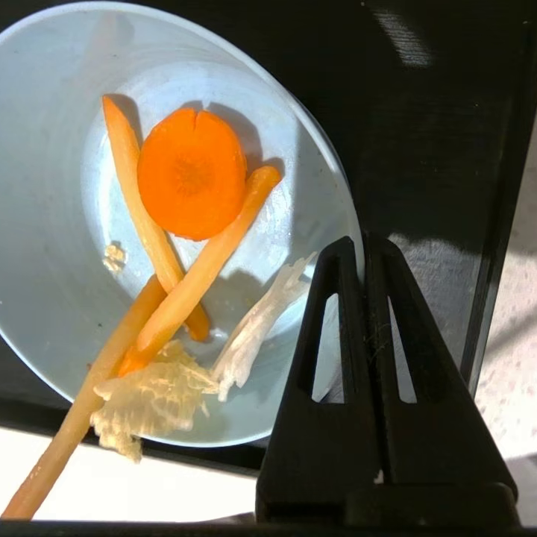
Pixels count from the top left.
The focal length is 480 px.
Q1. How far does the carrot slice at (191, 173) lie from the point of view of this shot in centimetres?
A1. Roughly 14.7 centimetres.

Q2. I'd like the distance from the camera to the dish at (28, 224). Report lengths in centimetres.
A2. Roughly 15.9 centimetres.

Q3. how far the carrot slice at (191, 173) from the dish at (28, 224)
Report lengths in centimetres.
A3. Roughly 6.1 centimetres.

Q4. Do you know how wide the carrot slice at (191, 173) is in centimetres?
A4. Roughly 3.5 centimetres.

